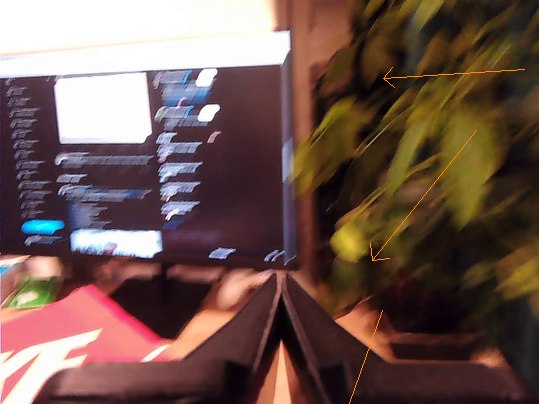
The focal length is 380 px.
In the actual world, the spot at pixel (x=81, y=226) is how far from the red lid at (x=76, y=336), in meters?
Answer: 0.236 m.
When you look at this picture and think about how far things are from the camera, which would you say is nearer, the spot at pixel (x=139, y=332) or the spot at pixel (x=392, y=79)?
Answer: The spot at pixel (x=139, y=332).
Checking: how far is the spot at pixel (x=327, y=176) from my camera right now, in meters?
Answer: 0.610 m.
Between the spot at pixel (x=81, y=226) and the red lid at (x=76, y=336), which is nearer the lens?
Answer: The red lid at (x=76, y=336).
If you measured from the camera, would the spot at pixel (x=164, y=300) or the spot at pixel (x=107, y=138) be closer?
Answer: The spot at pixel (x=107, y=138).
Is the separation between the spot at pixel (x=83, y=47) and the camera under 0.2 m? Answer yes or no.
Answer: No.
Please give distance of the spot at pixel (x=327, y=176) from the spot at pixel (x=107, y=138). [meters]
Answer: 0.339 m.
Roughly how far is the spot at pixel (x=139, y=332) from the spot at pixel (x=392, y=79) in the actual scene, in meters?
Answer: 0.480 m.
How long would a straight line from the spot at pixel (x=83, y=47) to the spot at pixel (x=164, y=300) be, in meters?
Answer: 0.429 m.
